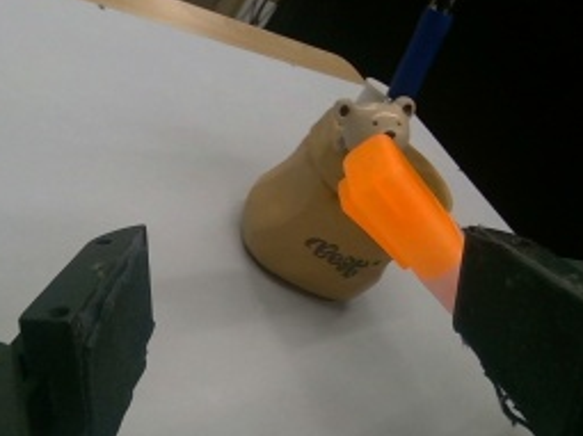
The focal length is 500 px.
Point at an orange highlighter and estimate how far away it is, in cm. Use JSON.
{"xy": [389, 202], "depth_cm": 14.2}
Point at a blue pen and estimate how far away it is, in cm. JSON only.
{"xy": [437, 17], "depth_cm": 19.4}
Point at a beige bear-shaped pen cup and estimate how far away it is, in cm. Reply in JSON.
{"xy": [305, 243], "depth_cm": 24.0}
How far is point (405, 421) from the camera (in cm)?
24.8
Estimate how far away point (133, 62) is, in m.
0.323
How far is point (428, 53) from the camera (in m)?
0.203
